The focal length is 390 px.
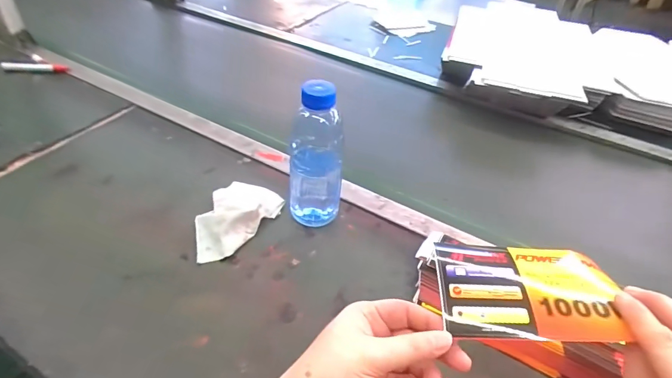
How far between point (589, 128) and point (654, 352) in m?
0.679

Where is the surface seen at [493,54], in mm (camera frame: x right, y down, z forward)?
(347, -297, 867)

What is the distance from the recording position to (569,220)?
745mm

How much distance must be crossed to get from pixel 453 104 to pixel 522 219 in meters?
0.282

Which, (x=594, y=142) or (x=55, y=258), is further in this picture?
(x=594, y=142)

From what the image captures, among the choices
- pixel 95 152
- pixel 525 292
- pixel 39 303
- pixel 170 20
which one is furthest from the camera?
pixel 170 20

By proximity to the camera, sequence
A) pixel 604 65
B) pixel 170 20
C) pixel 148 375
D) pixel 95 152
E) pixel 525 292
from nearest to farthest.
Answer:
pixel 525 292, pixel 148 375, pixel 95 152, pixel 604 65, pixel 170 20

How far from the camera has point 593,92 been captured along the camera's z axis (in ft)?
2.510

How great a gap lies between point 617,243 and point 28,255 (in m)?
0.934

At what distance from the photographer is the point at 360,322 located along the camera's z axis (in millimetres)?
290

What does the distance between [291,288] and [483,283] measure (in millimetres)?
268

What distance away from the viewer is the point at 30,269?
518 mm

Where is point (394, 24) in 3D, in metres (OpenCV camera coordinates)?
(0.167, -0.468, 1.113)

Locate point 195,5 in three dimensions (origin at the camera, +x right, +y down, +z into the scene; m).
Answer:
(-0.393, -0.513, 1.097)

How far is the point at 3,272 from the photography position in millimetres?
497

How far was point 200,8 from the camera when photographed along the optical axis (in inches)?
42.86

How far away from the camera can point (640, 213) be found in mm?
695

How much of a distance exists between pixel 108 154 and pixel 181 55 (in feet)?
1.577

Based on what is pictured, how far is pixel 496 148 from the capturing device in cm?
81.2

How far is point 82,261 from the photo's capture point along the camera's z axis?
0.566 metres

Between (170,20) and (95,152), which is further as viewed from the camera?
(170,20)

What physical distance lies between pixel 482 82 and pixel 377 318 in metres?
0.616

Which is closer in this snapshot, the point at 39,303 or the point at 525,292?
the point at 525,292
